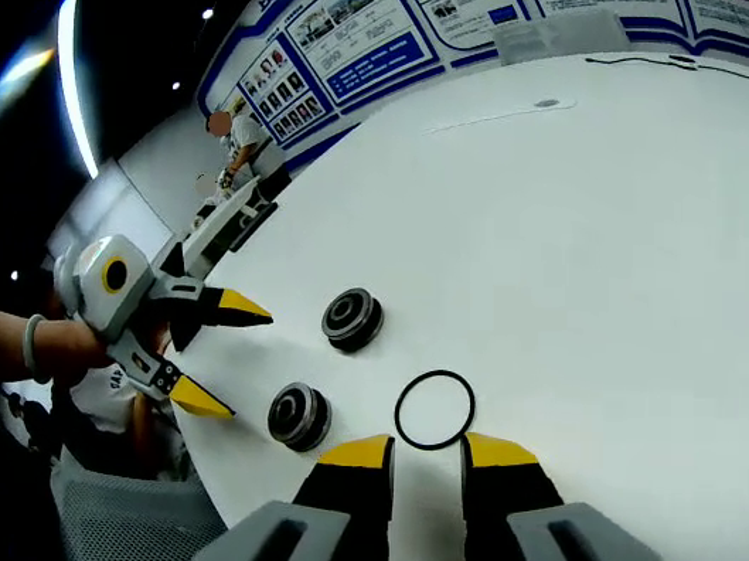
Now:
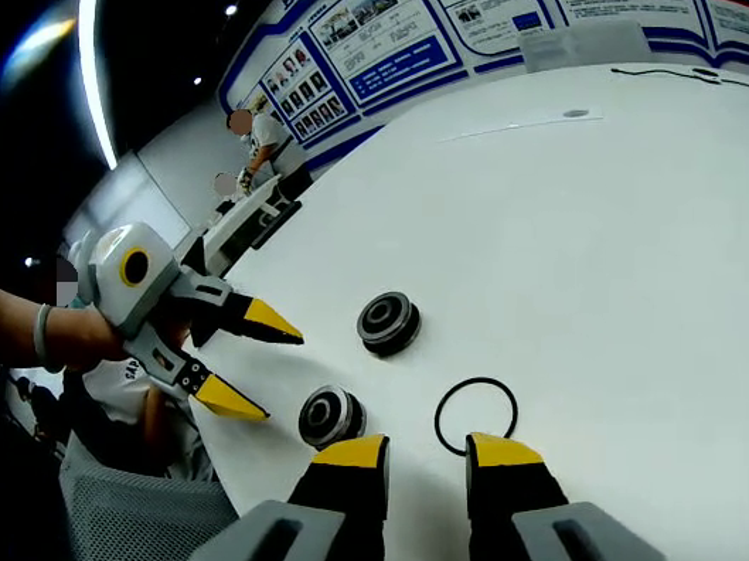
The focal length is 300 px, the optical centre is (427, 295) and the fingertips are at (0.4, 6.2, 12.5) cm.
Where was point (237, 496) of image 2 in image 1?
[217, 493]
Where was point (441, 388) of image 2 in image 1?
[401, 382]
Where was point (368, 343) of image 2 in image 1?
[332, 339]
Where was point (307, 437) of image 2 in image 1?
[276, 433]
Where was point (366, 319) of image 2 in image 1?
[329, 316]
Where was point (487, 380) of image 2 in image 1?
[446, 373]
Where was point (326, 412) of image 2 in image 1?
[292, 409]
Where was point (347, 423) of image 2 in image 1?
[312, 419]
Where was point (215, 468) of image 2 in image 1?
[195, 466]
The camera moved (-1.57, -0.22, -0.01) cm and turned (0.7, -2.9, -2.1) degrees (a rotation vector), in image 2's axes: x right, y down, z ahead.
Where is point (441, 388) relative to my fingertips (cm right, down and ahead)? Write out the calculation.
Same point in image 1: (401, 382)
Lens distortion: small
With the camera's turn undone = (401, 382) rotated by (-0.7, 2.9, 2.1) degrees = (413, 385)
Disparity in x = 413 - 441 = -28 px
Pixels from centre = 413 - 427 = -14 px
Depth = (focal length × move right - pixels from centre × move ahead) / disparity = (300 × (-1.57) - (-14) × (-0.01)) / (-28) = (-471 - 0.14) / (-28) = -471.14 / (-28) = 16.8 cm
Right of the camera ≈ 0.8 cm
Down from the camera ≈ 5.4 cm
Offset = (right, down, depth) - fingertips = (0.8, 5.4, 16.8) - (0.4, 6.2, 12.5) = (0.4, -0.8, 4.3) cm
Would closing now pinch that exact spot? no
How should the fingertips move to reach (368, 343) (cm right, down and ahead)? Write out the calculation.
Same point in image 1: (332, 339)
Lens distortion: too large to triangulate
Depth ≈ 19.2 cm
Right of the camera = (x - centre x) × depth / focal length = (368 - 427) × 19.2 / 300 = -3.8 cm
Down from the camera = (y - centre y) × depth / focal length = (343 - 295) × 19.2 / 300 = 3.1 cm
Offset = (right, down, depth) - fingertips = (-3.8, 3.1, 19.2) - (0.4, 6.2, 12.5) = (-4.2, -3.1, 6.7) cm
Would closing now pinch that exact spot? no
